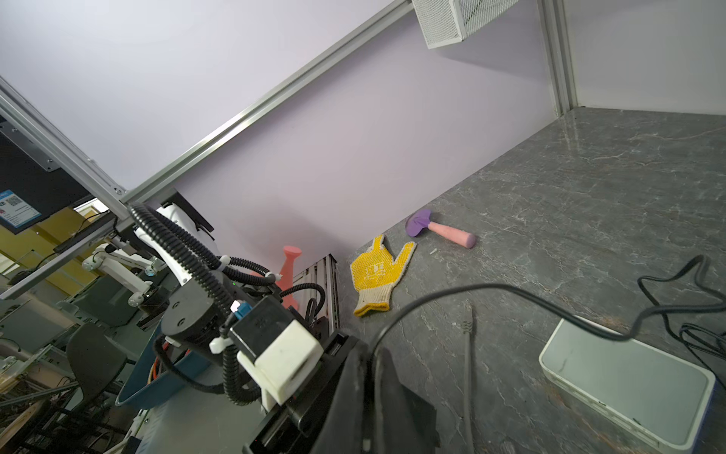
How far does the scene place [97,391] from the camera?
1.716 m

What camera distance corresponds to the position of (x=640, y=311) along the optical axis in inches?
10.77

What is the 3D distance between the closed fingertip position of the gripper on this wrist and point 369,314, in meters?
0.405

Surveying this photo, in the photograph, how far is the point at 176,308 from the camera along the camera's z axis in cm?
21.6

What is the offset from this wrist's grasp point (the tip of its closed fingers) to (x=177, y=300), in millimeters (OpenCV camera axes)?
(-165, 18, 129)

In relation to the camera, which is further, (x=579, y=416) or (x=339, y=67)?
(x=339, y=67)

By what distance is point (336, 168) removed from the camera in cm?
63.7

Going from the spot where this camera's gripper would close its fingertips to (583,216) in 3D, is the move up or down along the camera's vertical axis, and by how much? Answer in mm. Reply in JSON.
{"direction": "up", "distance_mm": 52}

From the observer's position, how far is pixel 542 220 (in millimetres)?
429

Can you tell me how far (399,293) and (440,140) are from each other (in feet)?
1.262

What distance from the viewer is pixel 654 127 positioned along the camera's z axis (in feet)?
1.460

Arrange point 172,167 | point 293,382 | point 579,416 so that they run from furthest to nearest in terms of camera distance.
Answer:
point 172,167 > point 579,416 > point 293,382

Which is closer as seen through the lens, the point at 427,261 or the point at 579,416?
the point at 579,416

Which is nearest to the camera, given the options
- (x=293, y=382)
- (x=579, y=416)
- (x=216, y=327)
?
(x=293, y=382)

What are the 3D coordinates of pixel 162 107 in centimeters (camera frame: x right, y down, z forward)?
(-42.1, -21.3, 52.5)

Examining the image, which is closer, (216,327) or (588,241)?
(216,327)

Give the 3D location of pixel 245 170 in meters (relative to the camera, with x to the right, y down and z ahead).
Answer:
(-0.286, -0.106, 0.603)

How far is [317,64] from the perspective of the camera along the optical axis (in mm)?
527

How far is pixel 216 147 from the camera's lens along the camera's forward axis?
54.8cm

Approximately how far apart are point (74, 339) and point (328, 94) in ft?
7.936

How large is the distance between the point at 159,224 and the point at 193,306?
7.2 centimetres

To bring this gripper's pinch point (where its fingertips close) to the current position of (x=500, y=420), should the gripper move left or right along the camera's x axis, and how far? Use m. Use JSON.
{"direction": "right", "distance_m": 0.142}

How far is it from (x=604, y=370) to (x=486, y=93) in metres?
0.578

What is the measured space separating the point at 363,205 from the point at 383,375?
2.024 feet

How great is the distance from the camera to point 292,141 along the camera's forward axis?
59.5 cm

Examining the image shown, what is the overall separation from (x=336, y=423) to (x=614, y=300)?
374mm

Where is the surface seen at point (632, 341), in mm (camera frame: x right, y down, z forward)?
(252, 110, 242)
